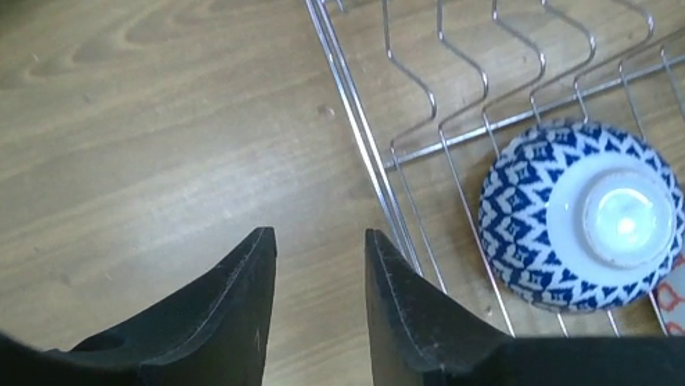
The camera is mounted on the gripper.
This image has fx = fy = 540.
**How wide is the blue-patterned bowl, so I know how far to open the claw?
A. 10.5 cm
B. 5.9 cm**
A.

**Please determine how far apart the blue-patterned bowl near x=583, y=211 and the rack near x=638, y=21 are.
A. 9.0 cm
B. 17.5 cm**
B.

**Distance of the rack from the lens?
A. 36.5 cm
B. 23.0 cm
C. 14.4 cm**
A.

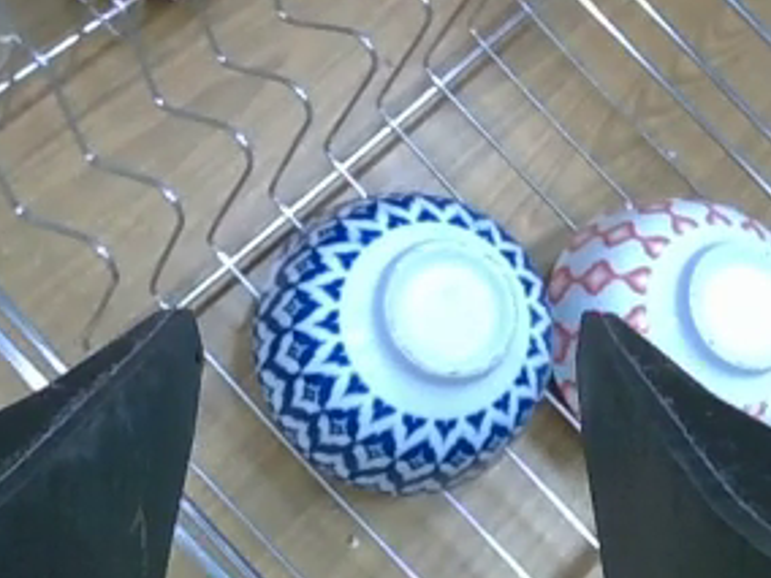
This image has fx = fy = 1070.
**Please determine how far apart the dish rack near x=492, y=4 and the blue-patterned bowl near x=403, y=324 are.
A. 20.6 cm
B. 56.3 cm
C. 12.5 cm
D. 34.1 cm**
A.

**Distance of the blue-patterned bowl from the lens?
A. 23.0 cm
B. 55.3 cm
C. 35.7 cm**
C.

